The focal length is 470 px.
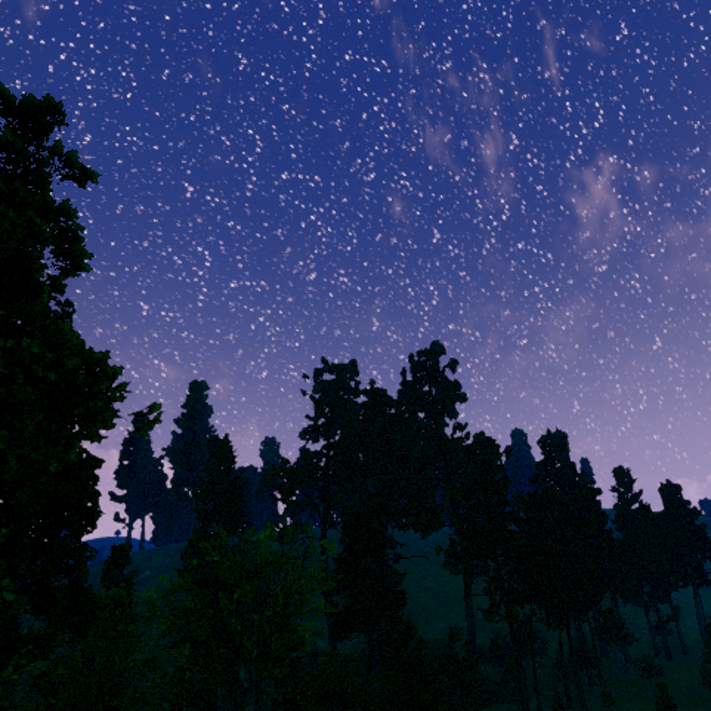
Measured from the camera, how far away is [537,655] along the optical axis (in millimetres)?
69715

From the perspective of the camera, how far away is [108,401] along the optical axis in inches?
615

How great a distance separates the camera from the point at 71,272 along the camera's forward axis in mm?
22361

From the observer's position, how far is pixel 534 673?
54689 millimetres

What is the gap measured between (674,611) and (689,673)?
30.2 ft

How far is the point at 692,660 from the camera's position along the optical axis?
6883 centimetres

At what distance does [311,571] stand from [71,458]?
2937 cm

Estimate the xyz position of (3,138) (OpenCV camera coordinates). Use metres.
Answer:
(-13.36, -8.08, 20.58)

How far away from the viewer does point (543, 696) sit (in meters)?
64.9

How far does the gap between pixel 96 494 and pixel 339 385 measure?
4290cm

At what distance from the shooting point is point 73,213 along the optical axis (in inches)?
847

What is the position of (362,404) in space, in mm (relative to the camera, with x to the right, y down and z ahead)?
(1635, 8963, 79465)

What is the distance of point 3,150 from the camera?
2060 centimetres

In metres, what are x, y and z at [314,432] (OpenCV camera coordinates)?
(-6.48, 13.51, 78.58)

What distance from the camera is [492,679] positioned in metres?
65.1
